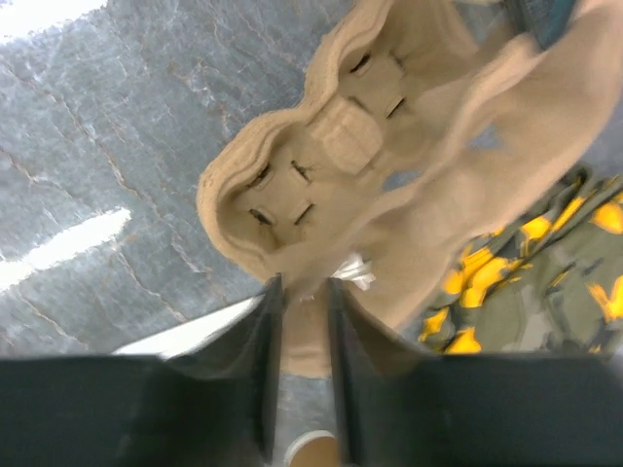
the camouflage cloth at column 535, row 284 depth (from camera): 16.0 inches
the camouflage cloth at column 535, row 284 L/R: right
